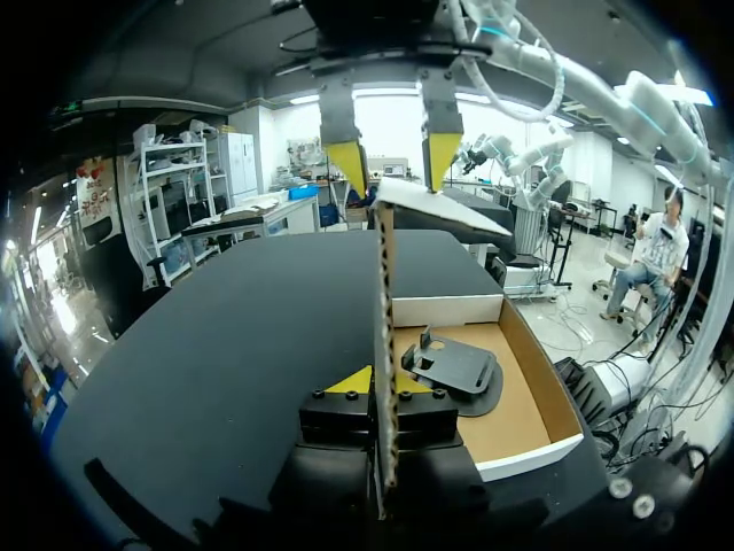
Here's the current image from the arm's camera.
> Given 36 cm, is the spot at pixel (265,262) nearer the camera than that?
No
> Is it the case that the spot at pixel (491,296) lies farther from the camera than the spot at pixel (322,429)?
Yes
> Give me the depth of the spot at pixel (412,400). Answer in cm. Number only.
7.8
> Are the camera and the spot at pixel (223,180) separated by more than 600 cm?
No
